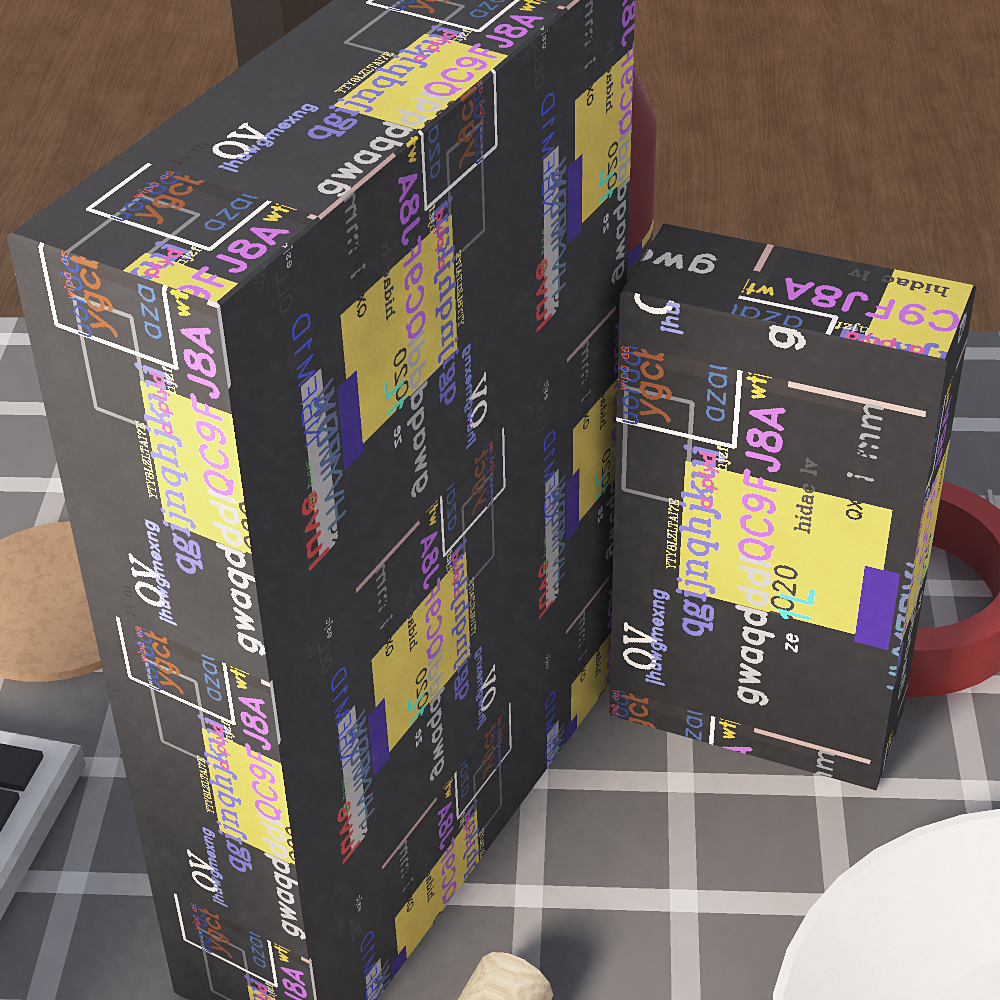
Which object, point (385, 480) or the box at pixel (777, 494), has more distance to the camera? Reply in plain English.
Probably the box at pixel (777, 494).
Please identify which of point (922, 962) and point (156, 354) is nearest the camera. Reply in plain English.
That's point (156, 354).
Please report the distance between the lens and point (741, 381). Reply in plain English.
Around 57.3 centimetres.
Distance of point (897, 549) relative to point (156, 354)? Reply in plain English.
Roughly 26.6 centimetres in a straight line.
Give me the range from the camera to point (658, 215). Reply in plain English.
Around 237.0 centimetres.
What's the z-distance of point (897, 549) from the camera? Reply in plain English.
It's 59.1 centimetres away.
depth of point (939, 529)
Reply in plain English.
The camera is 74.9 centimetres from point (939, 529).
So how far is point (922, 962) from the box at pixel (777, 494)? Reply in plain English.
15.3 centimetres or so.
